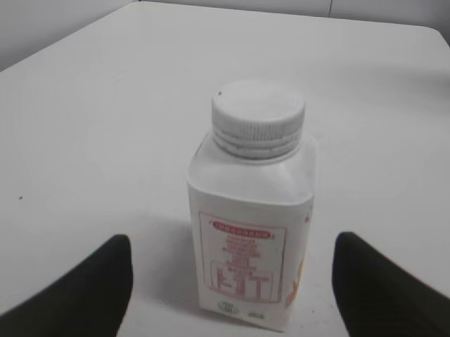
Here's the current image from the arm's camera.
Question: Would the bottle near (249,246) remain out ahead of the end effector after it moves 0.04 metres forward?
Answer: no

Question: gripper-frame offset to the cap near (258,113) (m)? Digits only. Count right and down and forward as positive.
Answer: 0.010, -0.045, 0.027

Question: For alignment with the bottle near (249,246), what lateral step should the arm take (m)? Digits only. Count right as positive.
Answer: 0.008

